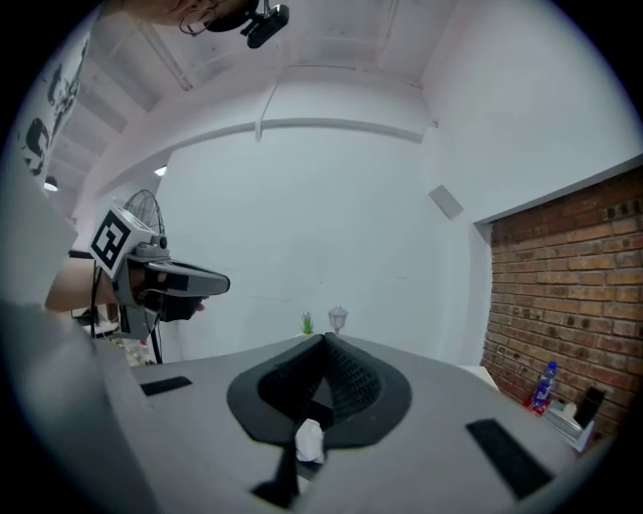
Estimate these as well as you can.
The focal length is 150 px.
(1) How far off is the surface at 244,209 from whoever took this picture? A rough figure will do. Spell it out.
Solution: Nine hundred seventy-eight millimetres.
(2) Estimate depth: the surface at 451,248. A rough figure will do. Spell it out.
Solution: Nine hundred five millimetres.
(3) How far from the surface at 380,146 is the surface at 214,275? A rough figure will do. Spell it out.
Solution: One thousand three hundred sixty-six millimetres.
(4) If I'm looking through this camera, how far away is the surface at 399,161? A rough figure will do. Spell it out.
Solution: Nine hundred ninety-four millimetres.
(5) Measure how far the surface at 451,248 and the surface at 399,161 are from each other. A rough figure will do. Spell it out.
Solution: Seven hundred sixty-six millimetres.
